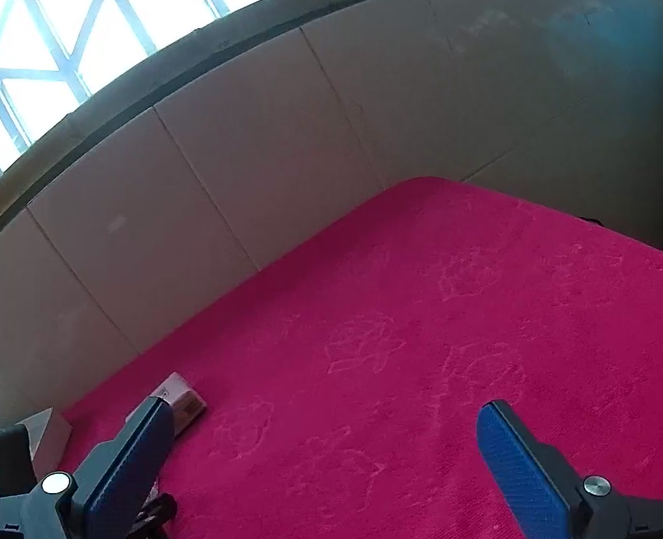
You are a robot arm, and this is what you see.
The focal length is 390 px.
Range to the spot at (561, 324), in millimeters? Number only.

222

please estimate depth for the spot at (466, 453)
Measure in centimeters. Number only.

18.8

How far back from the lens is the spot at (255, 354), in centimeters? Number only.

35.4

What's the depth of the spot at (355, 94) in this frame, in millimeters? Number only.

460

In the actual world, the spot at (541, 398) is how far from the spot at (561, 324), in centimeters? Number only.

5.7

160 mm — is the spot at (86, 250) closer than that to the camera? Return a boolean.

False

